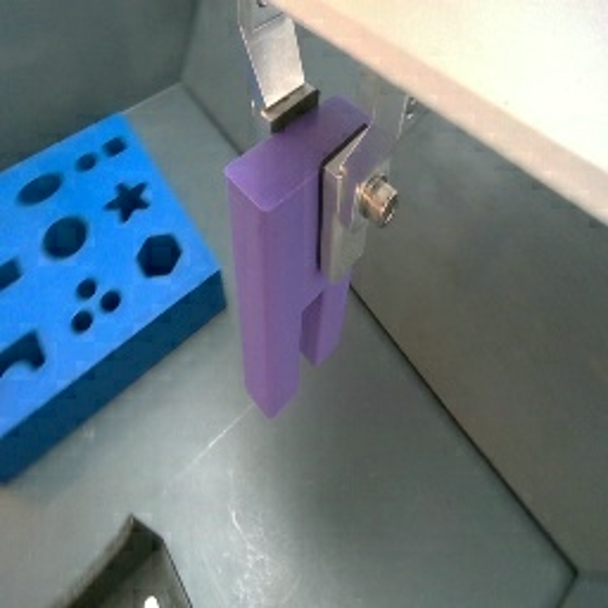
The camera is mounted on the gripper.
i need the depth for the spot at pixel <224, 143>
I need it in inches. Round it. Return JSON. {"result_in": 20}
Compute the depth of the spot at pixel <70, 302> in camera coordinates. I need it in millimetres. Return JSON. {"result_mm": 333}
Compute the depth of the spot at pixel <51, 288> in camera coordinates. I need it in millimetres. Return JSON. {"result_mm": 339}
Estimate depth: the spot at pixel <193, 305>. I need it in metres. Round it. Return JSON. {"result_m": 0.36}
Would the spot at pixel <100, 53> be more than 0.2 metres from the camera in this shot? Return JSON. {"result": true}
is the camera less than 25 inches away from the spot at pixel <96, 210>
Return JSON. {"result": true}
